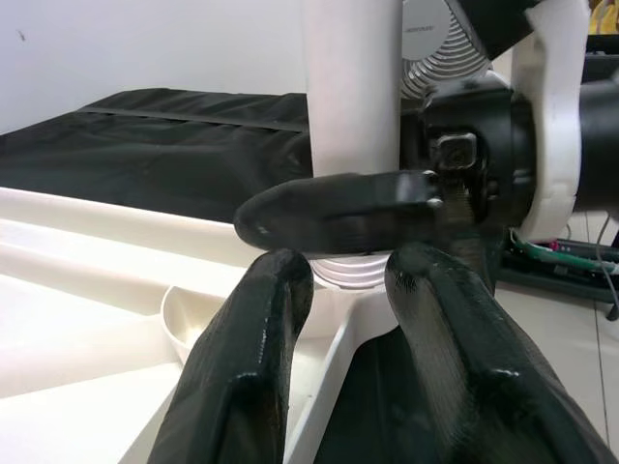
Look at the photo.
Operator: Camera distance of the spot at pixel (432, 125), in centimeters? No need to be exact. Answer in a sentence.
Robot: The spot at pixel (432, 125) lies at roughly 12cm from the camera.
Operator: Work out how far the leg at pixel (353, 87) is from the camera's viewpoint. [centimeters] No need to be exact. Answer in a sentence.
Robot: The distance from the camera to the leg at pixel (353, 87) is 13cm.
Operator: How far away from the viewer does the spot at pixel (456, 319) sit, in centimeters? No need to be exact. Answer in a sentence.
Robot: The spot at pixel (456, 319) lies at roughly 6cm from the camera.
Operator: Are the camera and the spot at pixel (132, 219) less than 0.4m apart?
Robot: yes
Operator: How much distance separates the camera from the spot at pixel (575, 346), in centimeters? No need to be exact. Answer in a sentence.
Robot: Relative to the camera, the spot at pixel (575, 346) sits at a depth of 85cm.
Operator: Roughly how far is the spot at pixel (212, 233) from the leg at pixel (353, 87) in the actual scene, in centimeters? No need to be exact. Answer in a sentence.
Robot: The segment joining the spot at pixel (212, 233) and the leg at pixel (353, 87) has a length of 11cm.
